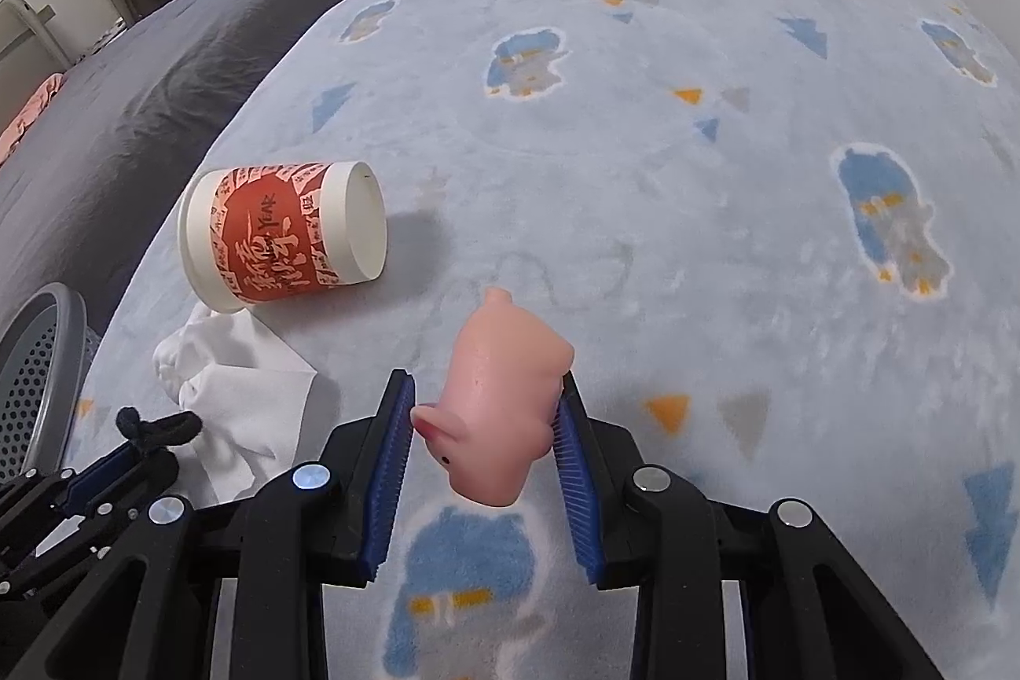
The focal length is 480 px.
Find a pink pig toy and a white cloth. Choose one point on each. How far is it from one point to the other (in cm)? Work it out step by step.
Pink pig toy: pixel (487, 426), depth: about 10.0 cm
White cloth: pixel (225, 369), depth: about 18.6 cm
Difference in the image plane: about 11.2 cm
Depth difference = 18.6 - 10.0 = 8.6 cm
Distance = sqrt(difference in the image plane^2 + depth difference^2) = sqrt(11.2^2 + 8.6^2) = 14.1 cm
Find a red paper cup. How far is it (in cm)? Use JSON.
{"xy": [261, 234], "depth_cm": 18.3}
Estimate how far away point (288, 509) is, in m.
0.067
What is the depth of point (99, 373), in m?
0.249
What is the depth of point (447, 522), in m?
0.151
